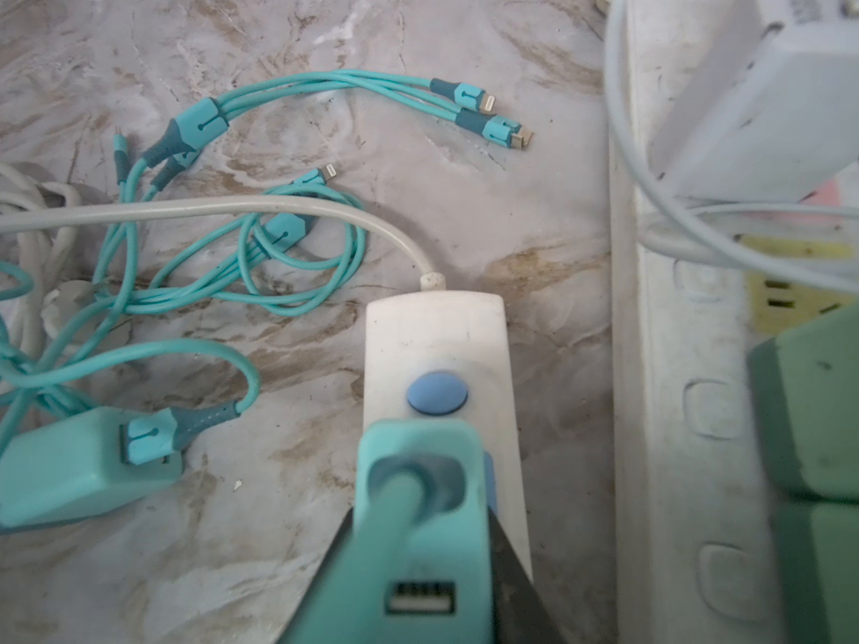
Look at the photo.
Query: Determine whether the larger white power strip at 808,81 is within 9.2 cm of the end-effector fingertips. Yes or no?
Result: No
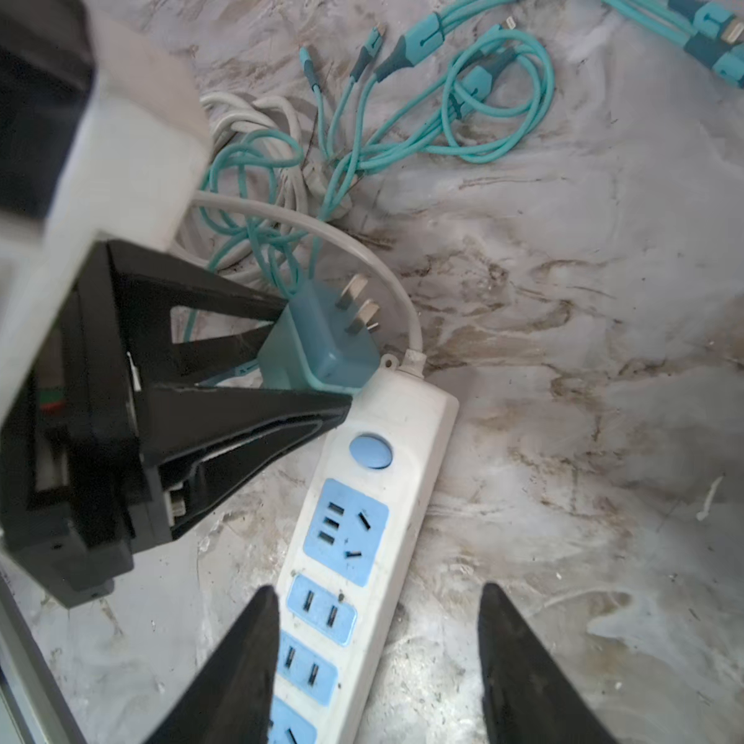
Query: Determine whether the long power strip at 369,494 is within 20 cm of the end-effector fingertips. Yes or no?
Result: Yes
